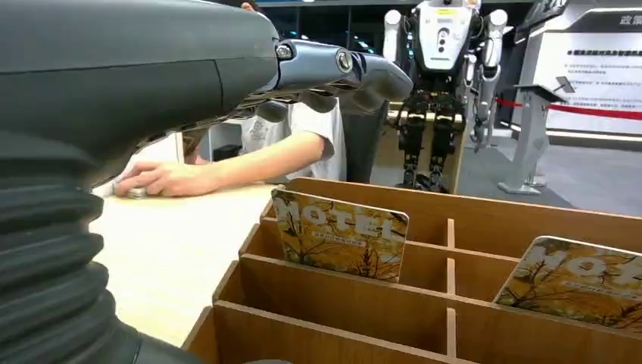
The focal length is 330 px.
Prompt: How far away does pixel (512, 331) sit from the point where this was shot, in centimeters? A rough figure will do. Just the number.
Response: 12

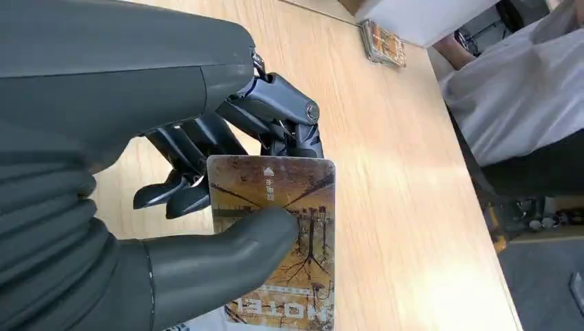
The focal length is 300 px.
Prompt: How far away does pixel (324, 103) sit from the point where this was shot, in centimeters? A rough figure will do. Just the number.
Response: 40

